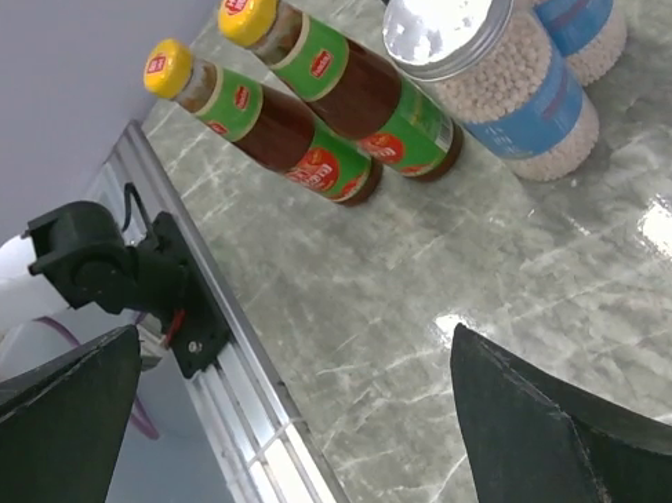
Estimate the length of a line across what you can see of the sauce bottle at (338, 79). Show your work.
Actual size ≈ 4.4 cm
Endpoints: (313, 109), (365, 48)
Apparent size = √((365 − 313)² + (109 − 48)²) = 80 px
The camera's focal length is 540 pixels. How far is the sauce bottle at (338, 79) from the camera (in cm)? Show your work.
Distance from the camera = focal length × actual size / apparent size = 540 × 4.4 / 80 = 29.7 cm
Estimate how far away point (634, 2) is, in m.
0.326
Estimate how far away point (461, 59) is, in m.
0.226
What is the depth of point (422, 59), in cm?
23.2
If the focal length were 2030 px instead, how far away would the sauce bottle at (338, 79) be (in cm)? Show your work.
Distance from the camera = focal length × actual size / apparent size = 2030 × 4.4 / 80 = 111.7 cm
